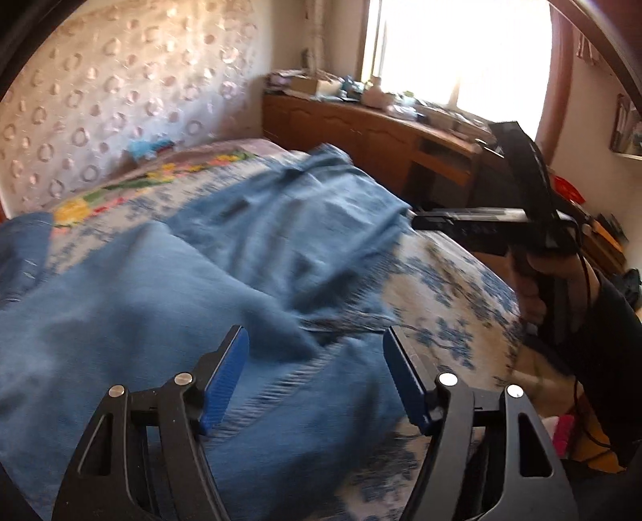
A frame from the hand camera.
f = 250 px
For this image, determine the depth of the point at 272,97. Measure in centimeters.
160.7 cm
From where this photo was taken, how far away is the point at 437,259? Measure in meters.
0.266 m
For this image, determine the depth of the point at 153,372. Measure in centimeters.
11.0 cm
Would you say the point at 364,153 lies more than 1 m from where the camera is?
yes
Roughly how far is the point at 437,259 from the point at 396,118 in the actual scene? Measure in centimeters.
125.5 cm
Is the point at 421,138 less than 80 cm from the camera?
no
